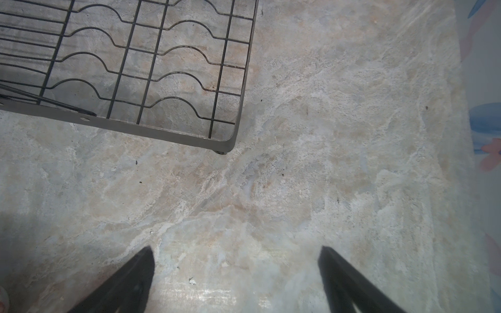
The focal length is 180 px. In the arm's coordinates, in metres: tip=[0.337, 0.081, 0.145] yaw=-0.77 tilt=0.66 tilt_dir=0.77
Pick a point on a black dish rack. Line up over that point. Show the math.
Black dish rack: pixel (112, 64)
Going straight down, the gripper lands at: (233, 220)
Offset right in the picture ~ -0.167 m
Offset up in the picture ~ 0.198 m
Picture right, in the arm's axes = (cos(yaw), sin(yaw)) = (cos(-0.77), sin(-0.77)) = (0.718, -0.696)
Picture up, in the arm's axes = (-sin(yaw), cos(yaw)) = (0.696, 0.718)
Move = offset right * picture right + offset up * picture up = -0.167 * (0.718, -0.696) + 0.198 * (0.696, 0.718) = (0.018, 0.258) m
New position = tip + move = (0.337, 0.081) + (0.018, 0.258) = (0.355, 0.339) m
Length of the move = sqrt(0.018**2 + 0.258**2) = 0.259 m
Lined up before the move (within 0.02 m)? 0.259 >= 0.02, so no
